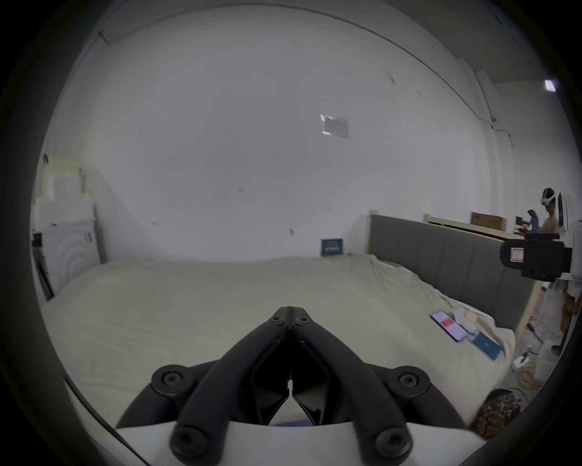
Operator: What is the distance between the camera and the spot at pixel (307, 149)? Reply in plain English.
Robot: Depth: 1091 mm.
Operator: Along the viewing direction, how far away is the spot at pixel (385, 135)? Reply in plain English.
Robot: 1188 mm, roughly.
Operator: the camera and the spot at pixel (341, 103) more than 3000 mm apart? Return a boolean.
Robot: false
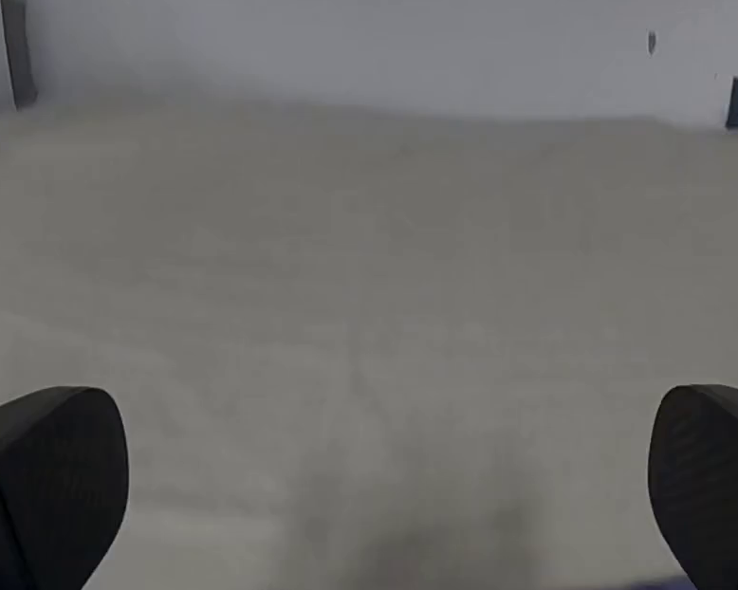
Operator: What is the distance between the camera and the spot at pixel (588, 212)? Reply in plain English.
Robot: Depth: 684 mm.
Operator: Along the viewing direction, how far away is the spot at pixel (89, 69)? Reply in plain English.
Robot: 1208 mm, roughly.
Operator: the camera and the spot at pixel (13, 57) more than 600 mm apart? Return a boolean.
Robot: true
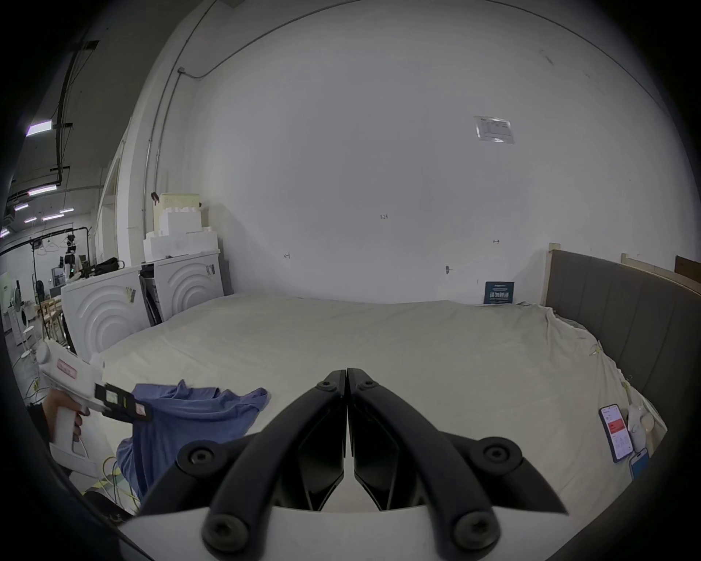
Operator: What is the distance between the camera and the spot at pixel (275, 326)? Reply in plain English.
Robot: Depth: 828 mm.
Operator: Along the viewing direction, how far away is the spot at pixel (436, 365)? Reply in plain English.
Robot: 517 mm, roughly.
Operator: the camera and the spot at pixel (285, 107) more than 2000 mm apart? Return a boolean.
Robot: false
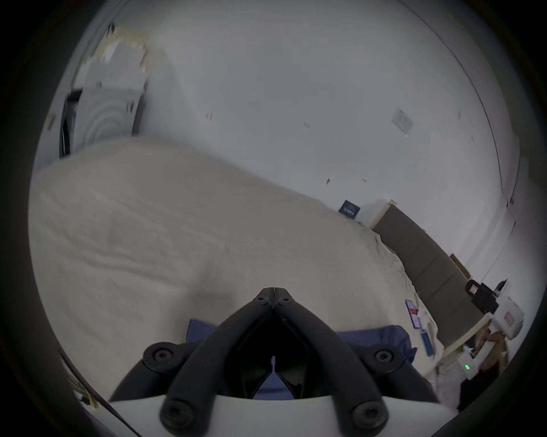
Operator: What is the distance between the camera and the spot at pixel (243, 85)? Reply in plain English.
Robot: Depth: 812 mm.
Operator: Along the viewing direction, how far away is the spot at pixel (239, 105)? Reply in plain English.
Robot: 884 mm, roughly.
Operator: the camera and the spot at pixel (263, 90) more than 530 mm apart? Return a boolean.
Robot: true
